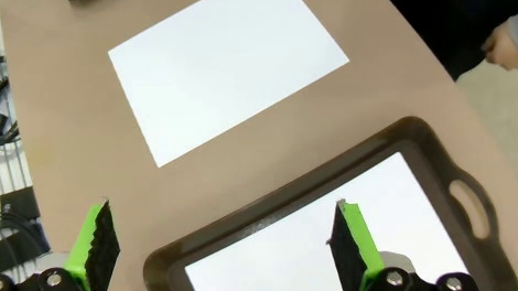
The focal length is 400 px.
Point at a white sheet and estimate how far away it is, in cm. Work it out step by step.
Position in the image: (244, 49)
Endpoints: (133, 109), (310, 11)
Size in pixels = sqrt((310 - 133)**2 + (109 - 11)**2) = 202 px
Physical size ~ 25.8 cm
Distance from the camera = focal length * physical size / size in pixels = 400 * 25.8 / 202 = 51.1 cm
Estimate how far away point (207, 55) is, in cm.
50.8
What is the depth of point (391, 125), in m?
0.409
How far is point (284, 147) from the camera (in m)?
0.437
